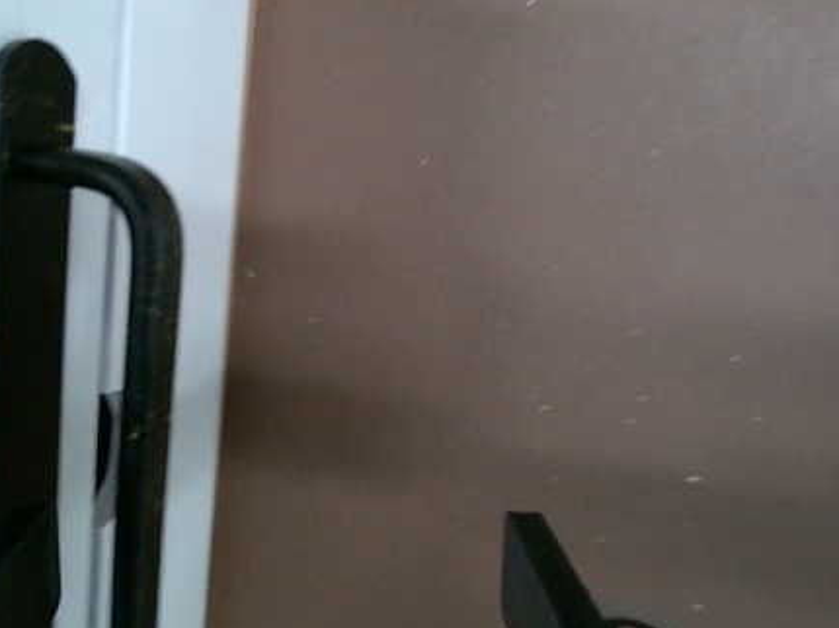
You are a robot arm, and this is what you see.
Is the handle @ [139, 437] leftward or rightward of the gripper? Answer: left
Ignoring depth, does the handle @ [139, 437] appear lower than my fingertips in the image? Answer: no
